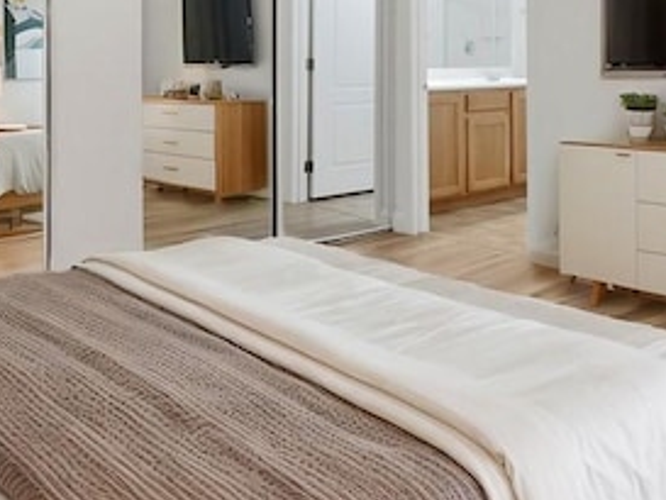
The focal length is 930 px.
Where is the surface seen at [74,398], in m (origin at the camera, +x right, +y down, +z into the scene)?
(-0.45, 0.27, 1.75)

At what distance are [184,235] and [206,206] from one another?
286mm

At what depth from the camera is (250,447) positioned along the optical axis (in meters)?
1.50

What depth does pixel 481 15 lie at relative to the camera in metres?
8.26

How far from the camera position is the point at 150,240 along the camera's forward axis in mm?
5164

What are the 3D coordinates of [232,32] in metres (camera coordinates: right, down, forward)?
(-0.54, -1.23, 5.55)

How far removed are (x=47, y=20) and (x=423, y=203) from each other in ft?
8.17

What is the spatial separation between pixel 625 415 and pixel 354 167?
4.58 meters

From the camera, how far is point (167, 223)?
5269 mm

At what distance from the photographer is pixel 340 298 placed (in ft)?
7.73

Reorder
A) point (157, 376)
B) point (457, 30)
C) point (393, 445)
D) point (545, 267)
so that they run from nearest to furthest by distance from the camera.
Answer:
point (393, 445)
point (157, 376)
point (545, 267)
point (457, 30)

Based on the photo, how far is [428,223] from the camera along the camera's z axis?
20.4 feet

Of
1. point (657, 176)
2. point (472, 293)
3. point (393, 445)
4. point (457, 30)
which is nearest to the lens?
point (393, 445)

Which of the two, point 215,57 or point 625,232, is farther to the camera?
point 215,57

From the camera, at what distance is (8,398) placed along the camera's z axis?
1.76 m

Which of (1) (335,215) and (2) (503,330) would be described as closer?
(2) (503,330)

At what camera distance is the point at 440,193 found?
6.93m

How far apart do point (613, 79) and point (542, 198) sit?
2.65 feet

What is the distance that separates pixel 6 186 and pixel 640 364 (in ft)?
11.9

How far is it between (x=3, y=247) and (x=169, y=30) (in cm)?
143

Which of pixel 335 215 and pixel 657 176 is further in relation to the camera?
pixel 335 215

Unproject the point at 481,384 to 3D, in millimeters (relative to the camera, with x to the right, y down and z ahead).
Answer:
(278, 251, 1702)

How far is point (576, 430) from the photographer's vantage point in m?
1.53
